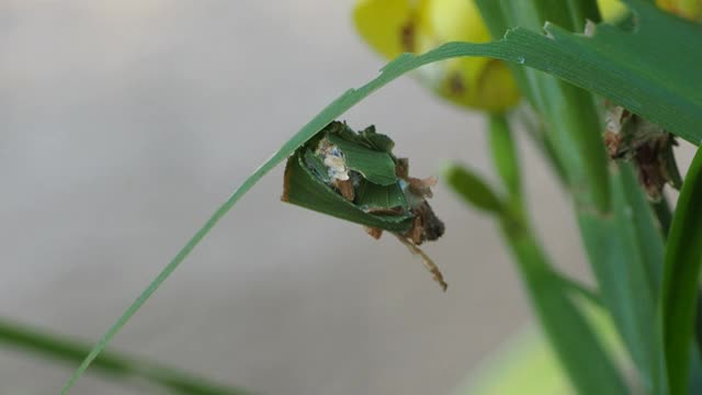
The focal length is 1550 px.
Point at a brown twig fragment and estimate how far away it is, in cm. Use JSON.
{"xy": [425, 260], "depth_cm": 26.9}
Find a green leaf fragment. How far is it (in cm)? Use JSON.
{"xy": [332, 200], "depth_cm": 24.8}
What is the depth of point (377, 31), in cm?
37.0
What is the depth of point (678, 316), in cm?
29.0
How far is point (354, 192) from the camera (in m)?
0.248
